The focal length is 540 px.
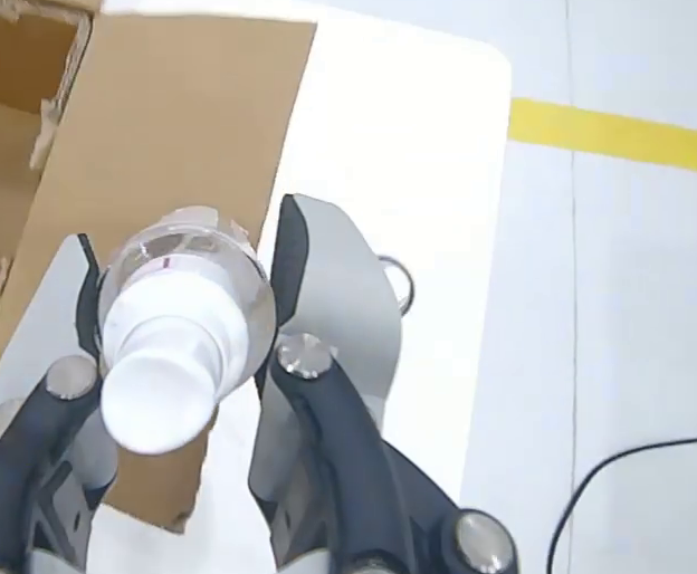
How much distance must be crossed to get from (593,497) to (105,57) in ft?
3.666

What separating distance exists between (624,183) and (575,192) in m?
0.116

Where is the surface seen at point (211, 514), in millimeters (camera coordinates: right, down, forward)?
(-98, 163, 393)

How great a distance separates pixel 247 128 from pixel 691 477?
1203 millimetres

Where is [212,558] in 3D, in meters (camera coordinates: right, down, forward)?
(-0.096, 0.191, 0.391)

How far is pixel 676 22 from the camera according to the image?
133.9cm

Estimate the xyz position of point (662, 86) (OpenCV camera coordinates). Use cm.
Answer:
(67.8, -43.3, 129.5)

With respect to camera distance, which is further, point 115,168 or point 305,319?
point 115,168

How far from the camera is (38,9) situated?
24.6 cm

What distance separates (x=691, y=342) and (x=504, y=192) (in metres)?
0.449

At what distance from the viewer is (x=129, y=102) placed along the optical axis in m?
0.239

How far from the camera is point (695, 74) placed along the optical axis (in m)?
1.327

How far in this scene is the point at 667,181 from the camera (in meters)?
1.256

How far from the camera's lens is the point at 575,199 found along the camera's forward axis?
3.891 feet

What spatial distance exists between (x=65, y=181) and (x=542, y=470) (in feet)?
3.375

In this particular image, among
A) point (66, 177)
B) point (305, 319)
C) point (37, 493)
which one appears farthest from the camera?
point (66, 177)

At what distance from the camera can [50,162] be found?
0.235 m

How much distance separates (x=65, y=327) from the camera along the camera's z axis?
0.094 meters

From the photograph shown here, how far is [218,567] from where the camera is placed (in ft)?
1.285

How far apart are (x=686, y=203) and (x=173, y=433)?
1.386 meters

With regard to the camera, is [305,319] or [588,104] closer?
[305,319]

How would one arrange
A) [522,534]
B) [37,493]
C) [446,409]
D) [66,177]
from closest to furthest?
1. [37,493]
2. [66,177]
3. [446,409]
4. [522,534]

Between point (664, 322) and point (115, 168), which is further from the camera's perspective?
point (664, 322)
